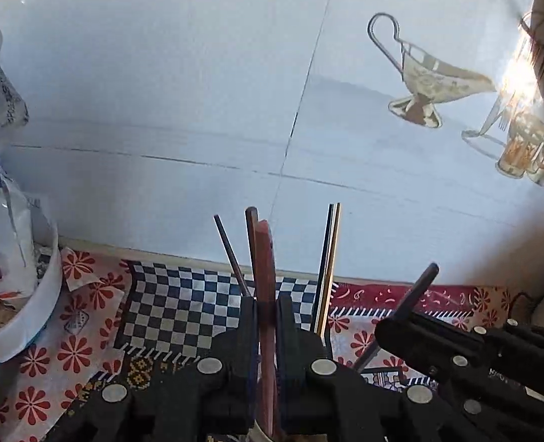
Operator: Along the viewing direction, how far away is the pink chopstick?
Robot: 0.111 metres
Operator: Estimate how far from the lens point [165, 33] is.
Robot: 0.183 metres
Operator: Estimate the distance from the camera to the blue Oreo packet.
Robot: This photo doesn't show any blue Oreo packet.
